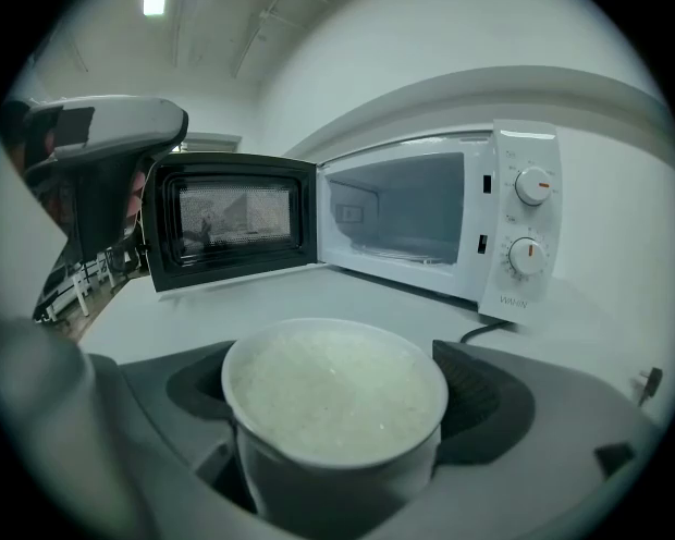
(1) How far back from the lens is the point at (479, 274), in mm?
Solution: 182 mm
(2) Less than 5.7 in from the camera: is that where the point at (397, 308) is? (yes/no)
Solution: No
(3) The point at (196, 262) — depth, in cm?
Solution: 24.0 cm
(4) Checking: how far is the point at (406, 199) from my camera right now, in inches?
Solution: 18.4 in
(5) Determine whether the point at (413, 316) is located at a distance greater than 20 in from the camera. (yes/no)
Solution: No
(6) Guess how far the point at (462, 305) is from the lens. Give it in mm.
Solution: 225 mm
